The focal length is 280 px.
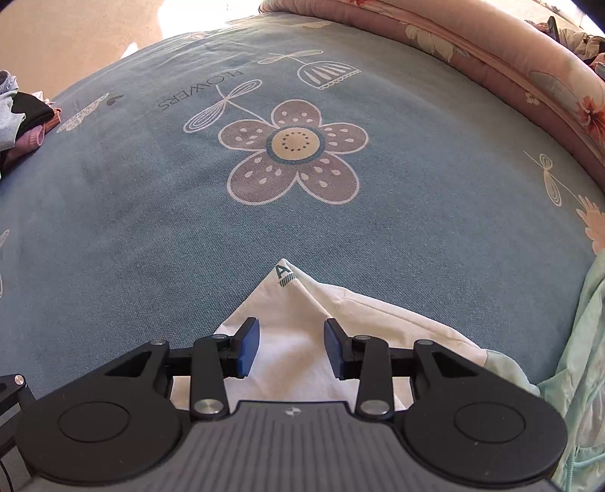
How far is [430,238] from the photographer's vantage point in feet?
0.721

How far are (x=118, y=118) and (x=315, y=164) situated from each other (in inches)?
13.41

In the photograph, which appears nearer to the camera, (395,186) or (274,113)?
(395,186)

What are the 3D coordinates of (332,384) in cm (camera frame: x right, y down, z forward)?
(2.1, 6.3, 13.3)

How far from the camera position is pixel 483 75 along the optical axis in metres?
0.386

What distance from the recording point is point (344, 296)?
0.170 m

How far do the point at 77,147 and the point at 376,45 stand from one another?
61.1 centimetres

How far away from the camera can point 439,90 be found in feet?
1.177

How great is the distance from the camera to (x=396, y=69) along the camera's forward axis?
39.0cm

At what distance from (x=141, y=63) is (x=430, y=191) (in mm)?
678

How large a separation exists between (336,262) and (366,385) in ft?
0.492

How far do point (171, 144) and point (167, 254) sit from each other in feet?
0.513

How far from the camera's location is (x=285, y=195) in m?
0.248

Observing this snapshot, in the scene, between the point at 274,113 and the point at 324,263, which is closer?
the point at 324,263

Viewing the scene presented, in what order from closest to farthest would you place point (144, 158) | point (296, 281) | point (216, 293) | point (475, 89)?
point (296, 281)
point (216, 293)
point (144, 158)
point (475, 89)

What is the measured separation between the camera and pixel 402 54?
438 mm

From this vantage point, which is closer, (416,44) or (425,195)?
(425,195)

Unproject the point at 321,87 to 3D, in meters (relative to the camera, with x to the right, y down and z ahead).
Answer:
(0.041, -0.241, 0.341)

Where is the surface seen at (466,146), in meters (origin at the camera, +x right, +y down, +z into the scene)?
(0.217, -0.142, 0.283)

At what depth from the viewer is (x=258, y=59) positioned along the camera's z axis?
1.325ft

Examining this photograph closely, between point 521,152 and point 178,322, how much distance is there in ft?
1.570

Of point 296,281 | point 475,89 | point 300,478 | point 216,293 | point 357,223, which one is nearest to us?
point 300,478

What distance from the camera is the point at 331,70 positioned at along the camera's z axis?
14.58 inches
